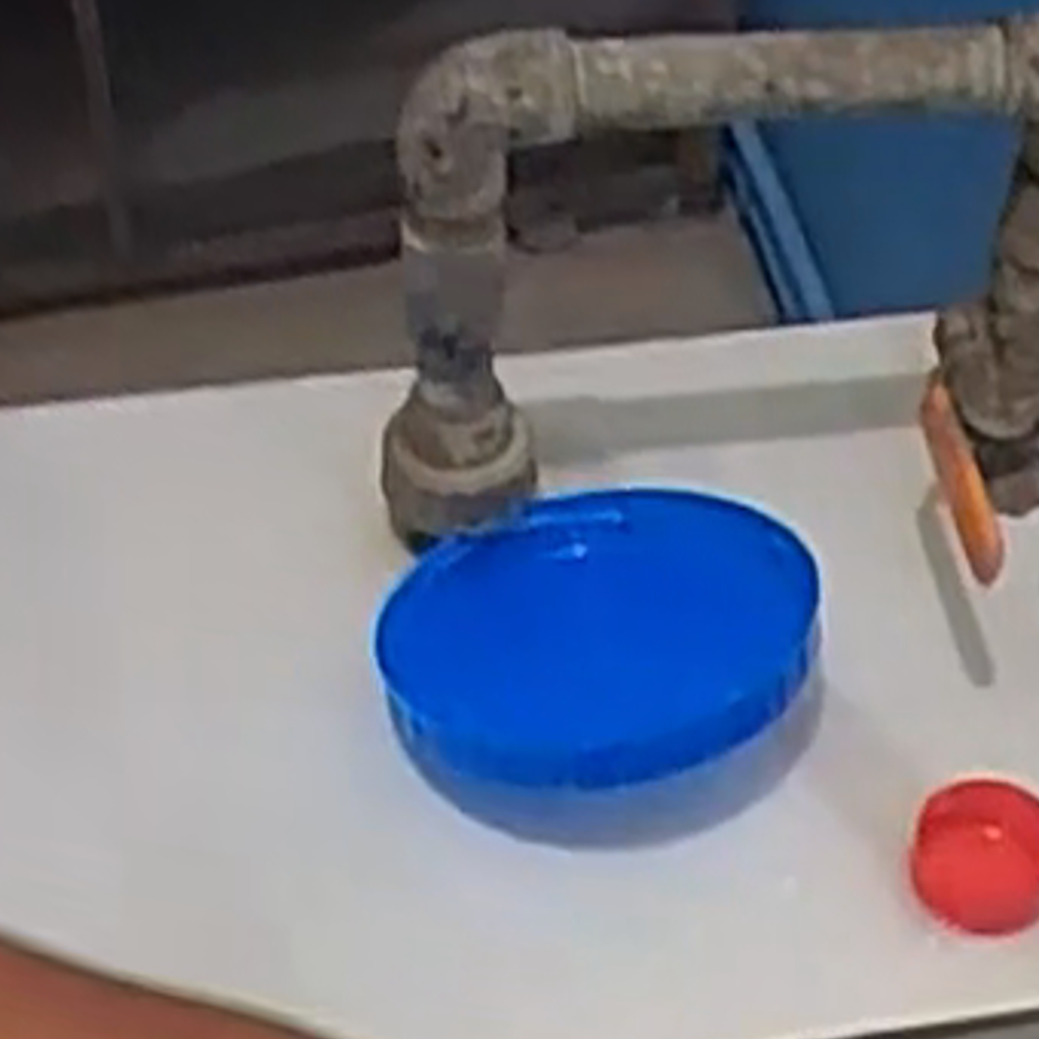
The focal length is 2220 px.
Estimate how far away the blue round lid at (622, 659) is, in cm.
61.9
